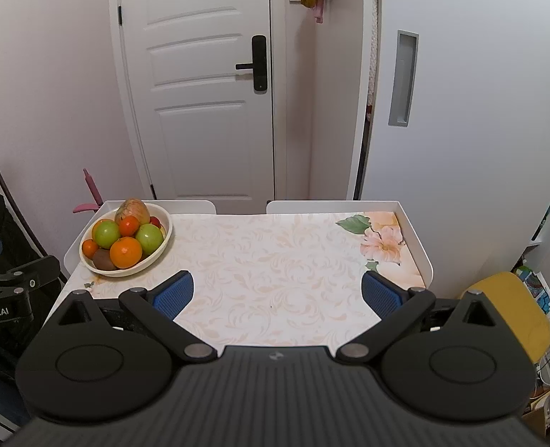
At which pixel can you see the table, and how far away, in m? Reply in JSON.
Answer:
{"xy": [272, 262], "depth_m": 0.443}

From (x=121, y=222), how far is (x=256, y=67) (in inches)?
39.06

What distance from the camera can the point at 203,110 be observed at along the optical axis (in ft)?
3.999

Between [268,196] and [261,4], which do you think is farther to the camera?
[268,196]

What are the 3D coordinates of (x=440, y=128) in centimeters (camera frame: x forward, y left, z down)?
(47.4, -36.2, -20.2)

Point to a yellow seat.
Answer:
(514,312)

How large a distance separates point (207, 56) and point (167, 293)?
1.272m

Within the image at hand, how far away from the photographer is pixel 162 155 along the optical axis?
4.519ft

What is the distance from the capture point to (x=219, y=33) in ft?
3.197

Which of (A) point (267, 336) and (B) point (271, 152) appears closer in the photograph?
(A) point (267, 336)

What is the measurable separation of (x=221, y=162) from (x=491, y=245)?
4.375 feet

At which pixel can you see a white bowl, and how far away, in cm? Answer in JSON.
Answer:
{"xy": [165, 241], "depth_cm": 43.3}

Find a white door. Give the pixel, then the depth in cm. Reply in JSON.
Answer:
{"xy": [200, 98], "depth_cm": 117.9}

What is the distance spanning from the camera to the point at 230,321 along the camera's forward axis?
0.356 m

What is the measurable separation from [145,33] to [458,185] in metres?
1.440

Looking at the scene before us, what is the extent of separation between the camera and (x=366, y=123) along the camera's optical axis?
1.618ft

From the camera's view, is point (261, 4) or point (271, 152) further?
point (271, 152)

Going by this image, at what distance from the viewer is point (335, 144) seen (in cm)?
69.9

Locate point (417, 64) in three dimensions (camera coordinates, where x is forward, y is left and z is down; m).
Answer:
(0.391, -0.275, -0.302)

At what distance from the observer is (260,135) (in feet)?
4.285

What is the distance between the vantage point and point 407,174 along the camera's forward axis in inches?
21.60
